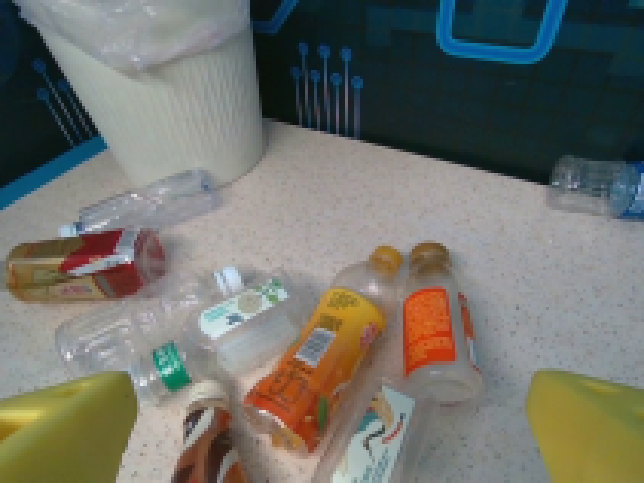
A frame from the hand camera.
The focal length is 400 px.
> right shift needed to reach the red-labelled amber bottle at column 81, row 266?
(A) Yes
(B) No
B
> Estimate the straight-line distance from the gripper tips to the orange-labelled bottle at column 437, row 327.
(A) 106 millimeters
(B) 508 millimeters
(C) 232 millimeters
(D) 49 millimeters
C
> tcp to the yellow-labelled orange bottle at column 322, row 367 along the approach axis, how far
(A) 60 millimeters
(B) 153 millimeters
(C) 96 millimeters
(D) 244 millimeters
B
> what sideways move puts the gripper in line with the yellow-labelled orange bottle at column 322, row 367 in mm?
Left by 3 millimeters
